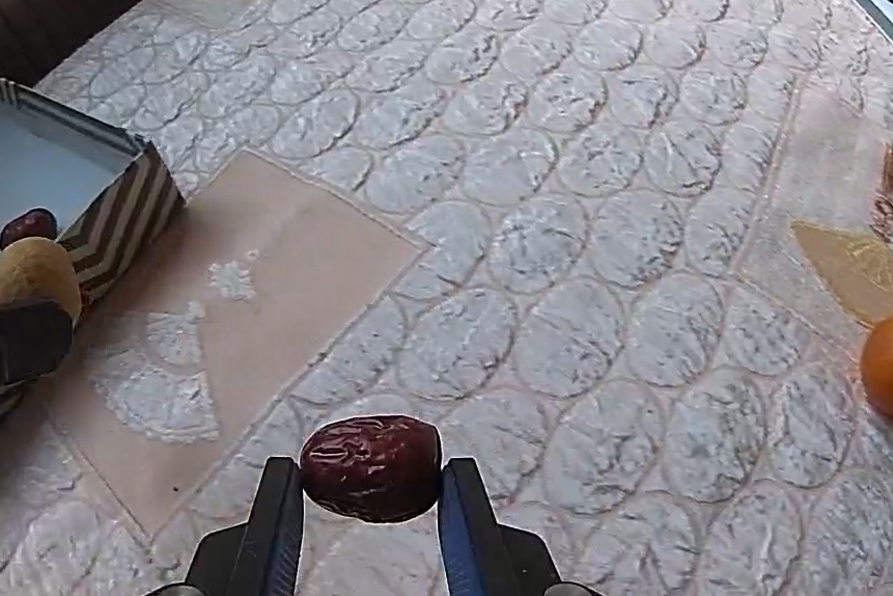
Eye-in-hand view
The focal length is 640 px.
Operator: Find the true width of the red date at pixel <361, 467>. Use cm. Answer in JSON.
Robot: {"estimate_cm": 2.6}
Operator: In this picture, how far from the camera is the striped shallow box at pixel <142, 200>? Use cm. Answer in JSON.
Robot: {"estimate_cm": 23.1}
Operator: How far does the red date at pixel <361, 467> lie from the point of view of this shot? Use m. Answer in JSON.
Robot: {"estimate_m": 0.117}
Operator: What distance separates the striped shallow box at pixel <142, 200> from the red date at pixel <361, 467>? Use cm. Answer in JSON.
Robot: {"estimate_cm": 15.8}
